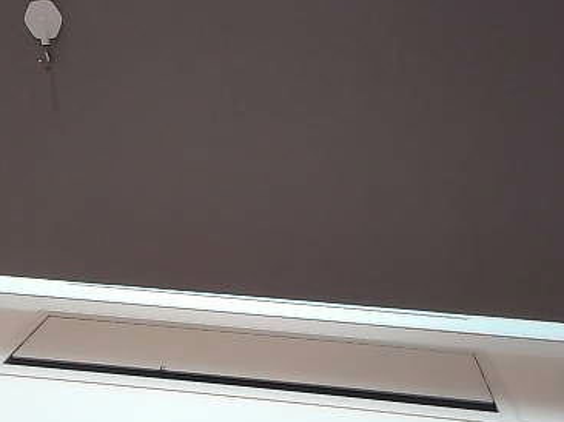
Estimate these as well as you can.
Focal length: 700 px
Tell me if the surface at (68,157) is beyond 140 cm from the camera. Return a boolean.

False

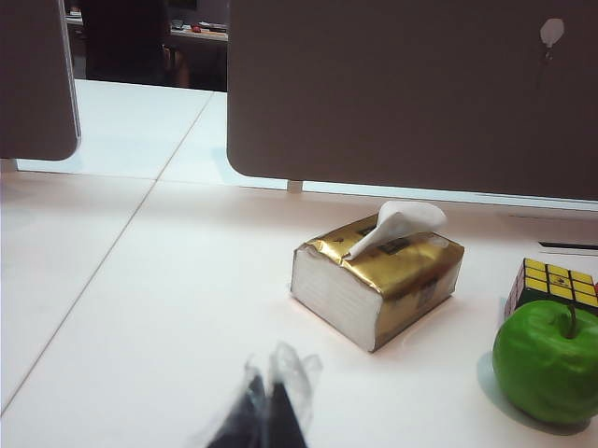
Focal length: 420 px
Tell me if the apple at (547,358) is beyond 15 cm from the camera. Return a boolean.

True

